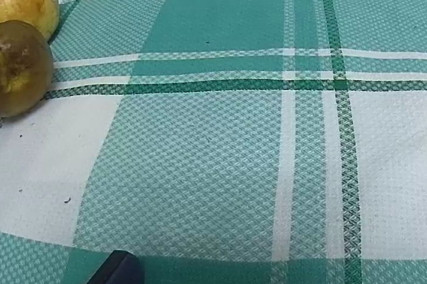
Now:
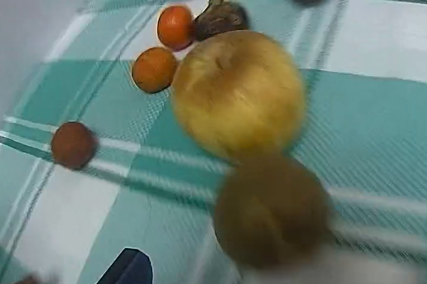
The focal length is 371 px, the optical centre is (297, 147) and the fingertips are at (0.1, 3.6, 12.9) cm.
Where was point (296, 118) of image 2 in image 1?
[43, 14]
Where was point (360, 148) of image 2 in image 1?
[93, 34]
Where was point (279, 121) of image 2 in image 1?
[26, 10]
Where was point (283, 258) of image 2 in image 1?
[11, 93]
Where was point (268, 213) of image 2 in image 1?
out of view
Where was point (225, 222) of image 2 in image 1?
out of view
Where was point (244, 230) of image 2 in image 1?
out of view
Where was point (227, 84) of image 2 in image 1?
out of view
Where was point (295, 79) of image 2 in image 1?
out of view
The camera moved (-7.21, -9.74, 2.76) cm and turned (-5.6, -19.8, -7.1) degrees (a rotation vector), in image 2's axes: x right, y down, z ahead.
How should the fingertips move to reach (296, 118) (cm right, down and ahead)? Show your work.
Match in image 1: (43, 14)
Lens distortion: too large to triangulate
Depth ≈ 17.3 cm
Right of the camera = (x - centre x) · depth / focal length = (296 - 297) · 17.3 / 371 = 0.0 cm
Down from the camera = (y - centre y) · depth / focal length = (118 - 147) · 17.3 / 371 = -1.4 cm
From the fingertips = (right, down, depth) - fingertips = (0.0, -1.4, 17.3) - (0.1, 3.6, 12.9) = (-0.1, -5.0, 4.4) cm
Between the fingers? no
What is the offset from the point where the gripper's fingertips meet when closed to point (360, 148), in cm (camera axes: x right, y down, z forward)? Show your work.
Match in image 1: (93, 34)
Lens distortion: too large to triangulate
Depth ≈ 18.0 cm
Right of the camera = (x - centre x) · depth / focal length = (360 - 297) · 18.0 / 371 = 3.1 cm
Down from the camera = (y - centre y) · depth / focal length = (148 - 147) · 18.0 / 371 = 0.0 cm
From the fingertips = (right, down, depth) - fingertips = (3.1, 0.0, 18.0) - (0.1, 3.6, 12.9) = (3.0, -3.6, 5.1) cm
Between the fingers? no
